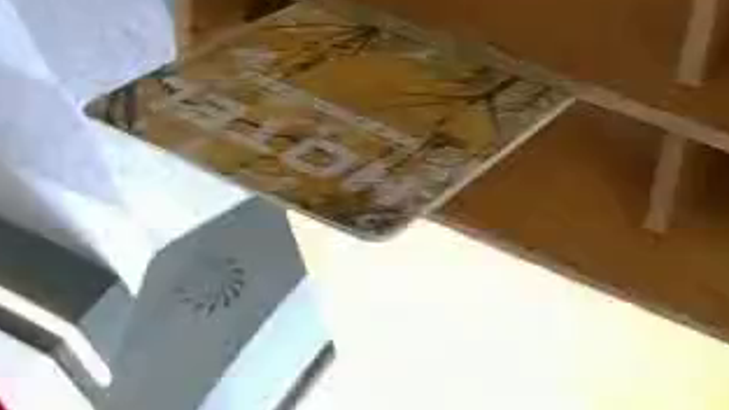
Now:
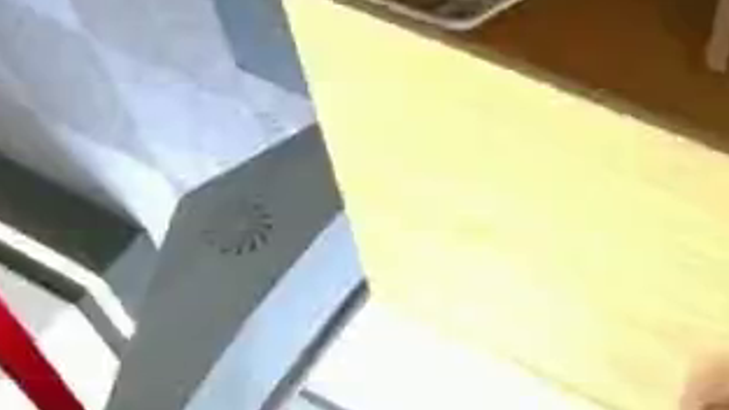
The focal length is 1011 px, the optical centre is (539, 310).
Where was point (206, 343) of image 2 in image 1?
[179, 402]
